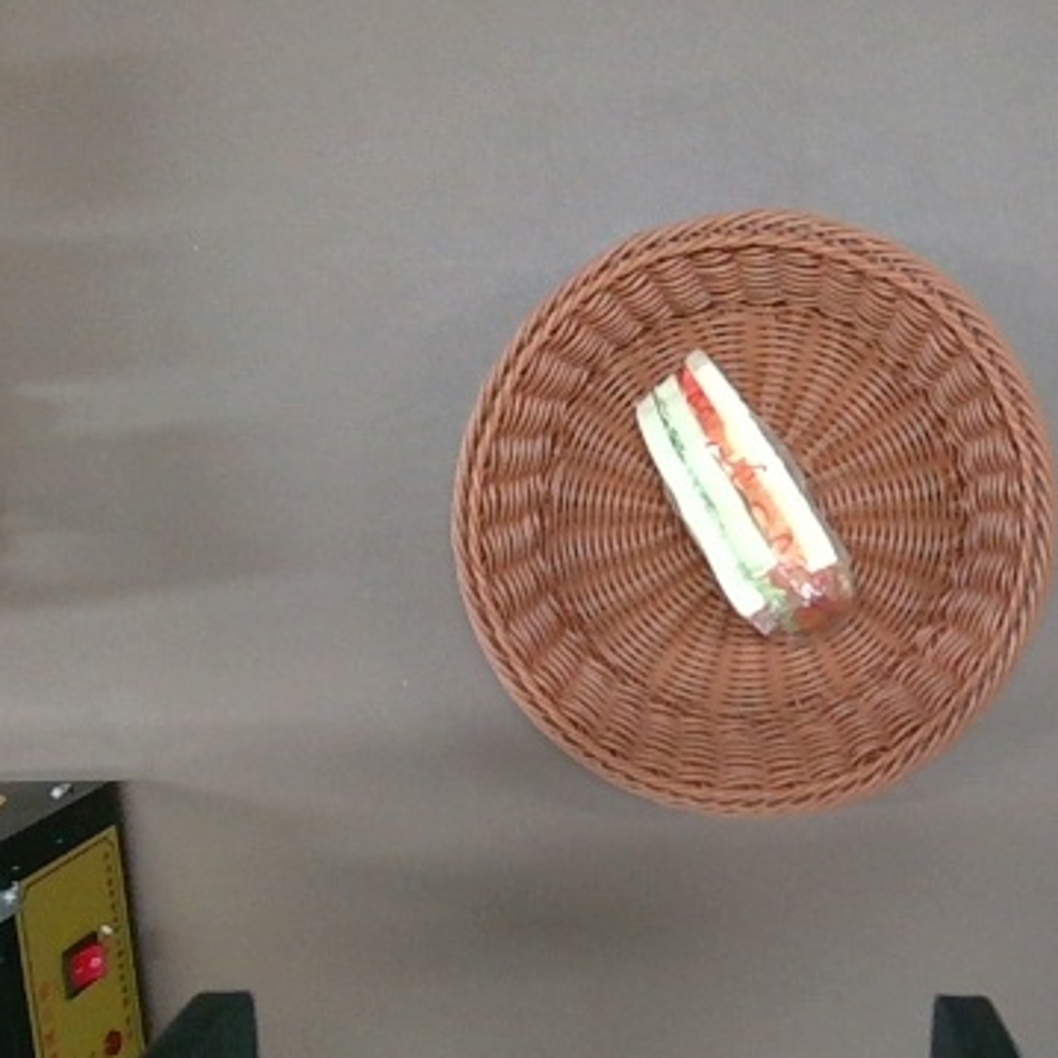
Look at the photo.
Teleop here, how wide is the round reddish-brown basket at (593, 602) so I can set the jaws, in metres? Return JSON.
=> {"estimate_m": 0.293}
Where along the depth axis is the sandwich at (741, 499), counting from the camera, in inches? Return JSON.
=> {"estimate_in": 20.0}
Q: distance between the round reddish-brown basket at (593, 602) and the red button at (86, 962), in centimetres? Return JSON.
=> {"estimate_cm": 33.0}
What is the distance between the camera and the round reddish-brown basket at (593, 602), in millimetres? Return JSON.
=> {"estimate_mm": 609}
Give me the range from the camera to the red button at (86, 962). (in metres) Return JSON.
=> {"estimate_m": 0.603}
